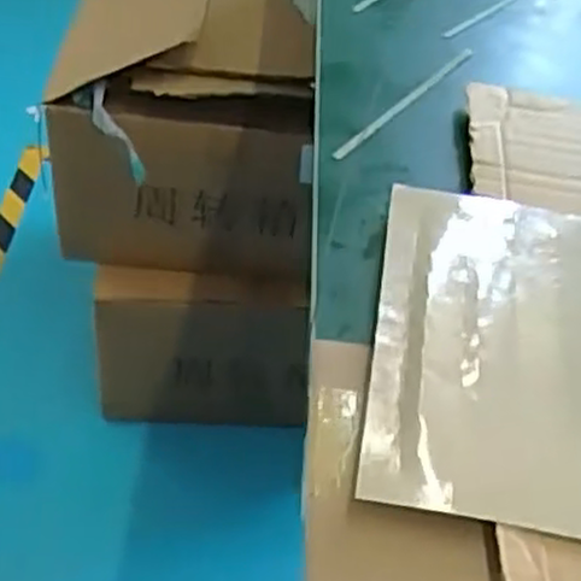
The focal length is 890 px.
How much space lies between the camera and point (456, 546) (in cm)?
32.6

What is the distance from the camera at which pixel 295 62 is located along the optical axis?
0.967 meters

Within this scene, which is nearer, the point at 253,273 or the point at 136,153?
the point at 136,153

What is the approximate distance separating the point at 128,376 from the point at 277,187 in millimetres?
417

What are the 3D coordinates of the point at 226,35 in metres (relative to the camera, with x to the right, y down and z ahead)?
(-0.070, -0.276, 0.963)

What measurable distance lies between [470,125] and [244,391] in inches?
31.16

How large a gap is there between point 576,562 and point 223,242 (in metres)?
0.863

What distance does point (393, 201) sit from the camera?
477mm

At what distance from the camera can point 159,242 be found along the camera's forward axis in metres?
1.169

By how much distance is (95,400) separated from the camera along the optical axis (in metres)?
1.364

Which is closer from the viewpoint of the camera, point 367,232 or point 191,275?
point 367,232

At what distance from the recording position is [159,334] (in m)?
1.226

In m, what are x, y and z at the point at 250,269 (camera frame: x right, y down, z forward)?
(-0.055, -0.028, 1.192)

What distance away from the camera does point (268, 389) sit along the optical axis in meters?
1.250

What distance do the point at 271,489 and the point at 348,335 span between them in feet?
2.960

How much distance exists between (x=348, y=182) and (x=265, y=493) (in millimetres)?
860

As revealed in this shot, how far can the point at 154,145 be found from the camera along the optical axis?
1043mm

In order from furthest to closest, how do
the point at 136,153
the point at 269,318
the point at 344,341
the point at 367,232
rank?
the point at 269,318, the point at 136,153, the point at 367,232, the point at 344,341

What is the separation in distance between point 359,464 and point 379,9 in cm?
42.8

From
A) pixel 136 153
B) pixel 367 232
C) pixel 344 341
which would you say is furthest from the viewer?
pixel 136 153

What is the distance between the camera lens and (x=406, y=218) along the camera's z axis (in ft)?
1.535

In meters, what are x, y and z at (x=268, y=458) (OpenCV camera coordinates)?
(-0.033, 0.246, 1.292)

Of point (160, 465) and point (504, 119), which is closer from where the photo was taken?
point (504, 119)
